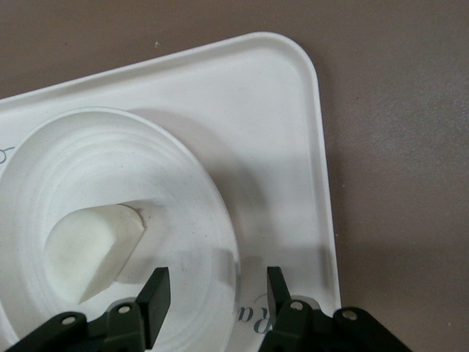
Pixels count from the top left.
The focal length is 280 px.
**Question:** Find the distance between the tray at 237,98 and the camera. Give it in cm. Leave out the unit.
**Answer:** 17.5

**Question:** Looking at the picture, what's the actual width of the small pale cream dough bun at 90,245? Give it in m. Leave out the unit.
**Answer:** 0.051

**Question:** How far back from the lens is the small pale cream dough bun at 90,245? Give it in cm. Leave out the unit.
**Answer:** 16.9

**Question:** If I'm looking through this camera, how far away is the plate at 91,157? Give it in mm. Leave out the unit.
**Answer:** 210

